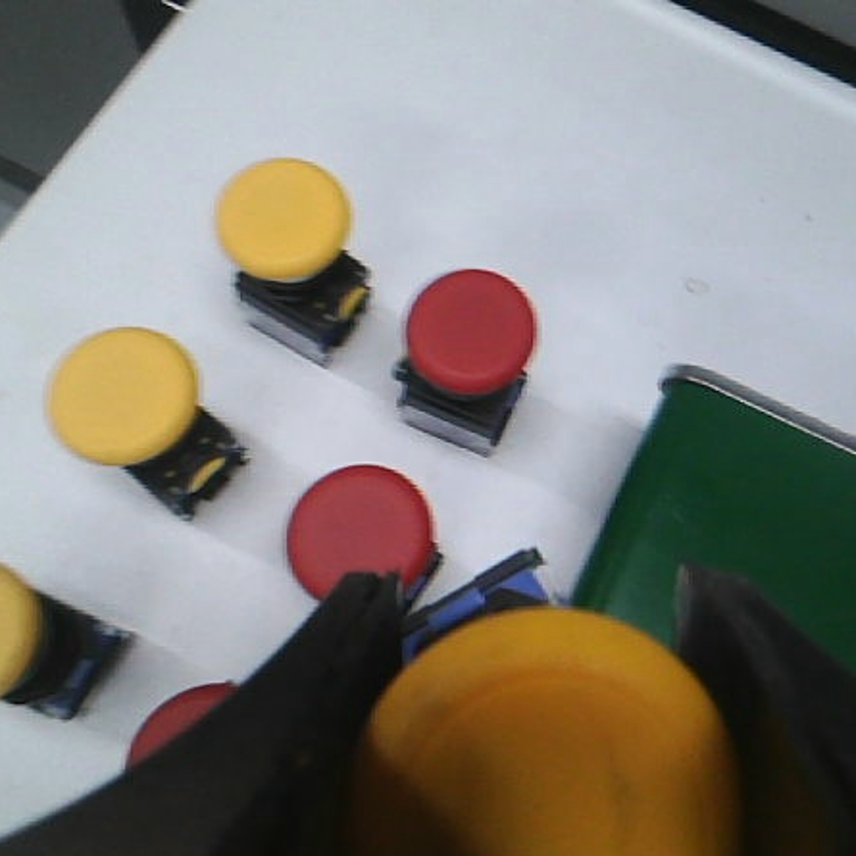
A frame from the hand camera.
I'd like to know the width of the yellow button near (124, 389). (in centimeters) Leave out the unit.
3.7
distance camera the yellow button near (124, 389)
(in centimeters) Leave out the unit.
24.9
